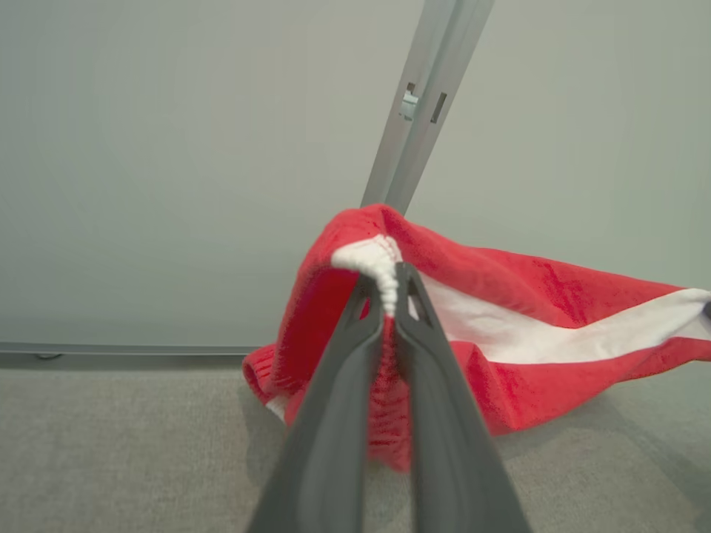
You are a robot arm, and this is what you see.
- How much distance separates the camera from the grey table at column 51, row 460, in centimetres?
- ~14.9 cm
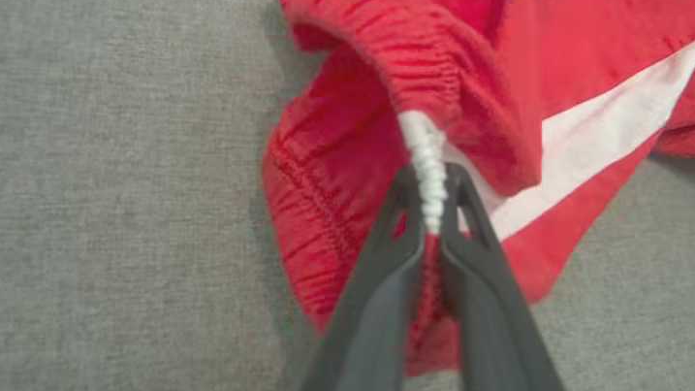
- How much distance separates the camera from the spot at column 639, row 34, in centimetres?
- ~20.8 cm
